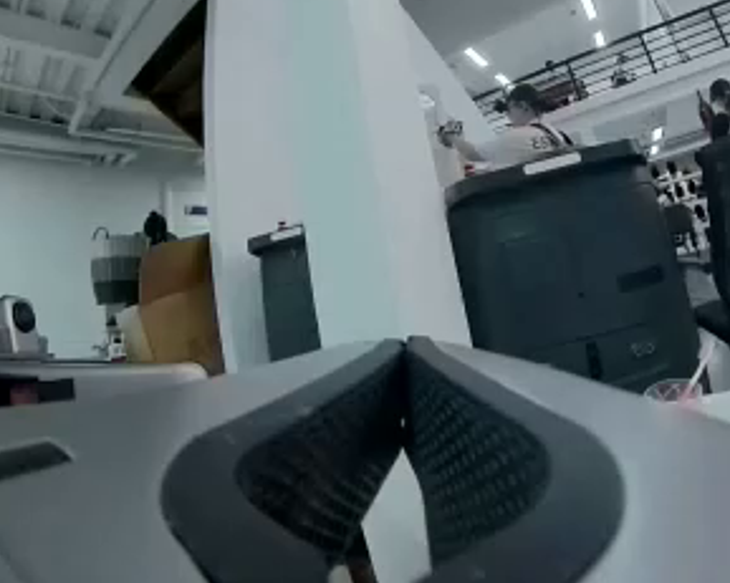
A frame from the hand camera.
How far does the camera sit from point (x=387, y=311), in mm?
Answer:
696
So how far away from us is the cup in this picture, in mm?
Answer:
547
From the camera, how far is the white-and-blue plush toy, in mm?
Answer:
no white-and-blue plush toy in this image
